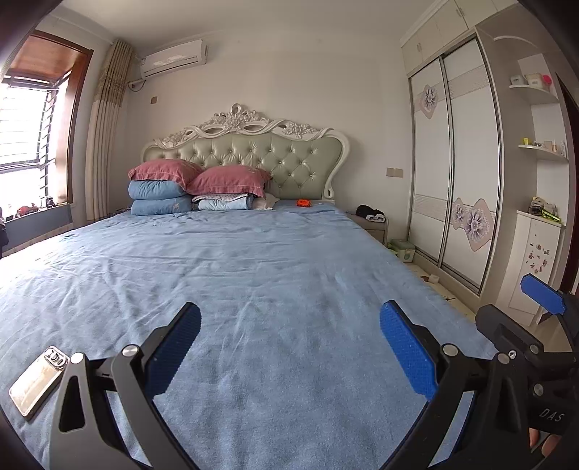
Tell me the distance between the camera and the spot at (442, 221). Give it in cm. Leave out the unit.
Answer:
159
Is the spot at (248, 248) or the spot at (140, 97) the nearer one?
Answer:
spot at (248, 248)
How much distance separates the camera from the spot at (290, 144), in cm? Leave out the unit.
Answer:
190
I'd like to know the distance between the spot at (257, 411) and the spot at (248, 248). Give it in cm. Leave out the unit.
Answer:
57
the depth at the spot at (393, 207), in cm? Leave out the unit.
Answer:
214
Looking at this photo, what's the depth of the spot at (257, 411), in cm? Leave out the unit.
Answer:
18
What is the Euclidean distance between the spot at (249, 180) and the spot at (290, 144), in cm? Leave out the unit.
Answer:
63
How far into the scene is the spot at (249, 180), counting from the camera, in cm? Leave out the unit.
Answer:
155
